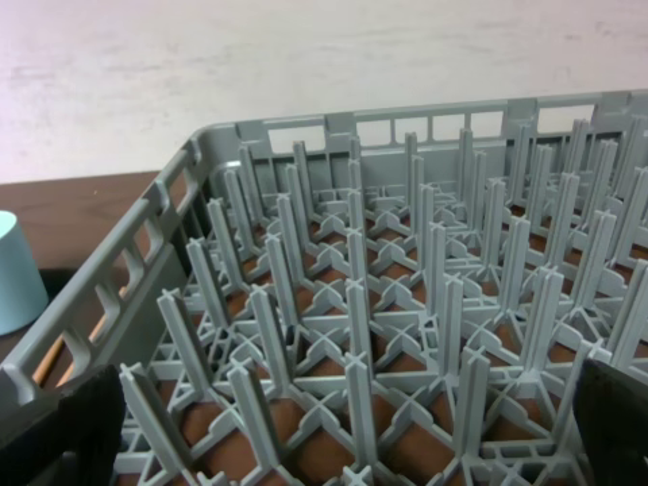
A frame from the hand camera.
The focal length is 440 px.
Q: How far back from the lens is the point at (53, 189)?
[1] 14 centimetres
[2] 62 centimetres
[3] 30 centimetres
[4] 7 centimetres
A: 2
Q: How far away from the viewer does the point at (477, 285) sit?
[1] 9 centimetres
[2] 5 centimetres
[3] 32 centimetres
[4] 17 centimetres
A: 3
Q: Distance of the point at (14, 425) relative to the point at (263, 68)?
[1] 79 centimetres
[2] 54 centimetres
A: 2
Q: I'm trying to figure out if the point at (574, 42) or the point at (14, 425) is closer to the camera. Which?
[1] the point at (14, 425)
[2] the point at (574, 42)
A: 1
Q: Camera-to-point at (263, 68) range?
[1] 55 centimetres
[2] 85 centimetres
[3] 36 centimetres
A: 1
